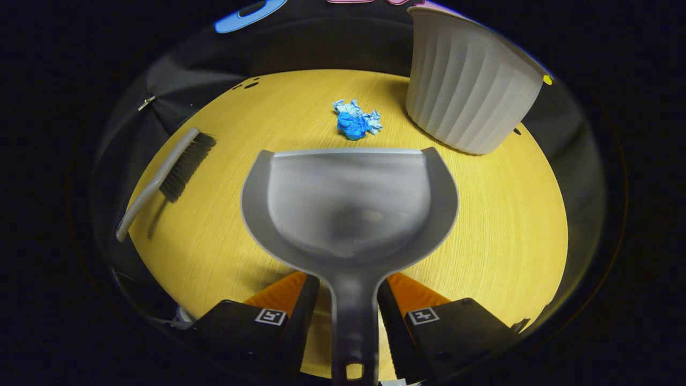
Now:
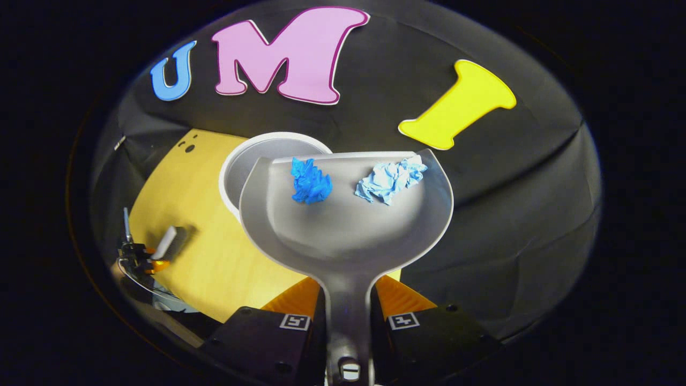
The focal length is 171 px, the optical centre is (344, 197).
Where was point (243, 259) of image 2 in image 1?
hidden
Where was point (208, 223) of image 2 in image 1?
hidden
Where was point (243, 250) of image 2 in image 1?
hidden
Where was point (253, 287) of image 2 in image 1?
hidden
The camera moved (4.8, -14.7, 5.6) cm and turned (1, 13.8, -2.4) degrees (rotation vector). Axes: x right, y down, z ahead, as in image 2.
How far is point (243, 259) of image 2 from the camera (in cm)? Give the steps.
Same point in image 1: hidden, so can't triangulate
Estimated depth: about 37.1 cm
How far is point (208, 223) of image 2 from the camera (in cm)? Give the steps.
Same point in image 1: hidden, so can't triangulate
Estimated depth: about 38.8 cm
